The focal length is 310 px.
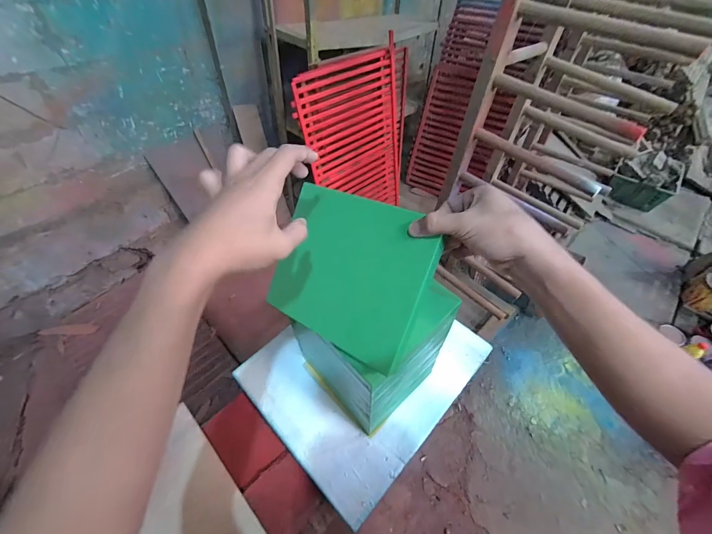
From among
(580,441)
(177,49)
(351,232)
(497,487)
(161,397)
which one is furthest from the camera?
(177,49)

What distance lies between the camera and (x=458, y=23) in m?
2.002

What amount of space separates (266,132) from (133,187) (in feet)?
2.756

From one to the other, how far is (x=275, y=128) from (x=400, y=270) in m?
2.024

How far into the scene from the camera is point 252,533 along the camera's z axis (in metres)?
0.483

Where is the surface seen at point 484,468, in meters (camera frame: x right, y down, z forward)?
(0.522, 0.818, 1.252)

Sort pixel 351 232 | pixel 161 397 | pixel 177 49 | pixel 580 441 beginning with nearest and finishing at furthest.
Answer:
1. pixel 161 397
2. pixel 351 232
3. pixel 580 441
4. pixel 177 49

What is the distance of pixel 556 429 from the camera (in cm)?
137.3

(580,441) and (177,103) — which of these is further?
(177,103)

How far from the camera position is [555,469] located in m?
1.264

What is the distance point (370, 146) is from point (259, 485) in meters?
1.681

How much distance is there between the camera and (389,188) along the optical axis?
2.042 meters

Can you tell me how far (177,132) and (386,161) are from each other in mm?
1214

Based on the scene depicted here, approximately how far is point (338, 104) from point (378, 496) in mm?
1567

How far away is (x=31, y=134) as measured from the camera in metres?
1.362

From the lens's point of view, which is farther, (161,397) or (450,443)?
(450,443)

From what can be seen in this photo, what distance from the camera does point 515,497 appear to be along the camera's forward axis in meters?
1.201

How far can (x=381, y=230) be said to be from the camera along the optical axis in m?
0.346

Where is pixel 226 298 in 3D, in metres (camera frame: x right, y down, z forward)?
(-0.678, 0.166, 1.613)

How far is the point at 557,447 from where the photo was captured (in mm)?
1308

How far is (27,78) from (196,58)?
693mm

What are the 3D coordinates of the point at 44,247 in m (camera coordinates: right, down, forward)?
(-1.576, -0.101, 1.560)

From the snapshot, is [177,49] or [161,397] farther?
[177,49]
